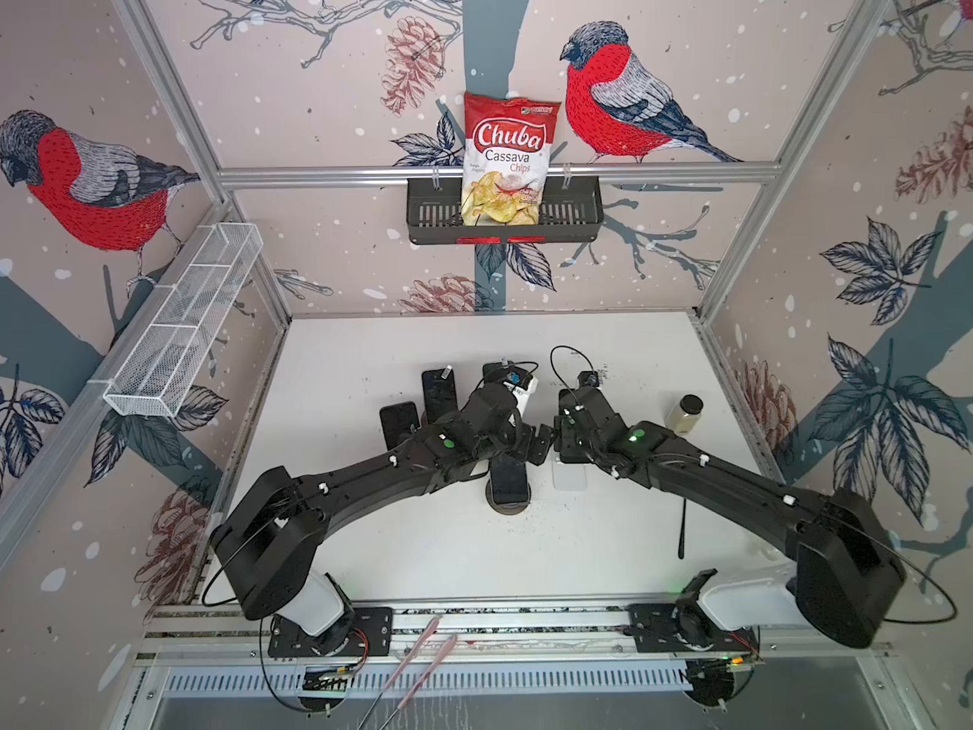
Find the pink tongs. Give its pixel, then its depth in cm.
(418, 646), 72.3 cm
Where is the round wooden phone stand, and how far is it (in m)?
(509, 509), 0.876 m
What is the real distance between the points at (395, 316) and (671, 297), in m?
0.78
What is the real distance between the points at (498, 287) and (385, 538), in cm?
69.5
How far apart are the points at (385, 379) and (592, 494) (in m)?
0.55
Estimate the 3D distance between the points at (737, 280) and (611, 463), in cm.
80.5
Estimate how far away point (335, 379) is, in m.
1.10
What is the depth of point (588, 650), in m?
0.73
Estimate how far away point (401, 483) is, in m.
0.53
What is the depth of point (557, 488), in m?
0.91
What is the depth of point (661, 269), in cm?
117.9
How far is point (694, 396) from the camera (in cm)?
93.3
